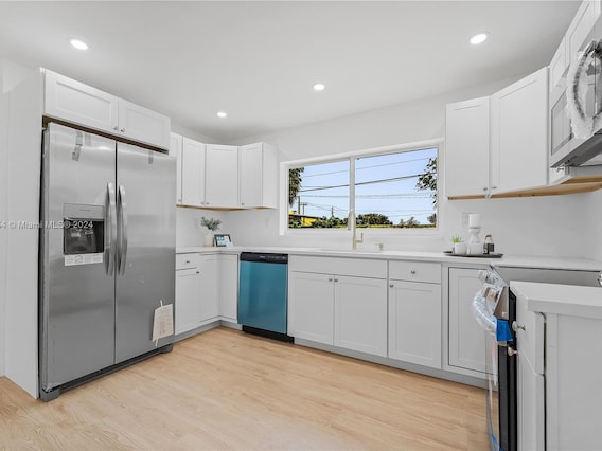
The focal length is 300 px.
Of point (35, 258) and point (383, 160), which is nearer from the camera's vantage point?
point (35, 258)

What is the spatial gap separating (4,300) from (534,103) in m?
4.23

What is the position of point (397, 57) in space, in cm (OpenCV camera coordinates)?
(77, -133, 238)

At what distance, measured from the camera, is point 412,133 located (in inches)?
123

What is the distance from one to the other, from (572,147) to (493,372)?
1056mm

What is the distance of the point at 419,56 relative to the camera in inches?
93.2

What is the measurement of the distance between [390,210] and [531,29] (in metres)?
1.86

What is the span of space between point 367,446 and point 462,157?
225 cm

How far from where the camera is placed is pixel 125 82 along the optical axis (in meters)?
2.71

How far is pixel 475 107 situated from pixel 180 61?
246cm

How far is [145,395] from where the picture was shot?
2.08 metres

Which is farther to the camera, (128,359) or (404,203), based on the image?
(404,203)

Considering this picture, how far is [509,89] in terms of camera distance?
233cm

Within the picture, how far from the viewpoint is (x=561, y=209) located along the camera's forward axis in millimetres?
2475

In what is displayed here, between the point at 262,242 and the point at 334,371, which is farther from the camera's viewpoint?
the point at 262,242

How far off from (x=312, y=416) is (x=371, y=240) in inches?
76.0

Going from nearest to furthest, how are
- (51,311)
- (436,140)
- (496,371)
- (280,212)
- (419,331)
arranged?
(496,371)
(51,311)
(419,331)
(436,140)
(280,212)

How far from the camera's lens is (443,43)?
7.24 ft

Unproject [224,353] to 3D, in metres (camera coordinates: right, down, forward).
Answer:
(-0.73, 1.22, 2.84)

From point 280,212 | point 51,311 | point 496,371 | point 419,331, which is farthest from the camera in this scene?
point 280,212

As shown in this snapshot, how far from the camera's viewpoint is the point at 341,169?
3.75 meters

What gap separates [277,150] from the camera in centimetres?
403

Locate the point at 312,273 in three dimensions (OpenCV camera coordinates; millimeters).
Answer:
(109, 481, 2984)
